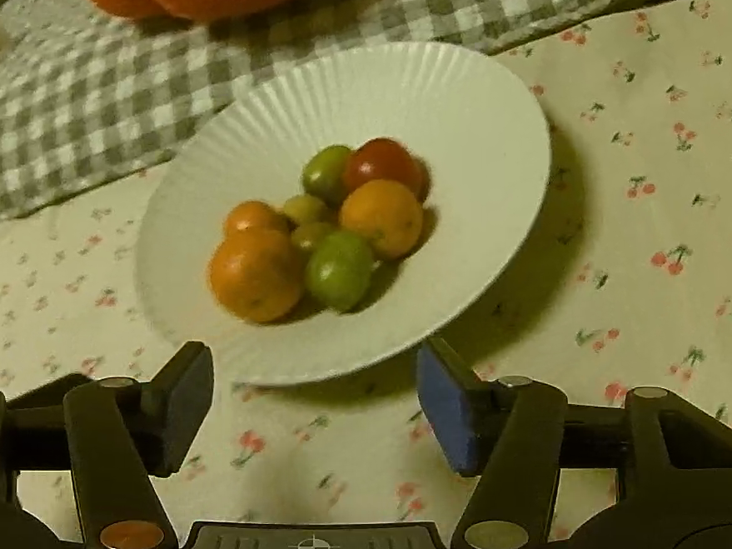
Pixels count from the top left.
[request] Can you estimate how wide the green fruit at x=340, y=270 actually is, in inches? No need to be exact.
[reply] 1 inch
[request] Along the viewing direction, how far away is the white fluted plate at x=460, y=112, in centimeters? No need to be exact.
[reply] 30 centimeters
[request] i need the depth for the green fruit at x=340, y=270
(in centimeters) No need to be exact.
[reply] 25 centimeters
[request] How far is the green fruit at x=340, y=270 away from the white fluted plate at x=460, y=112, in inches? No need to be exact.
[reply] 4 inches
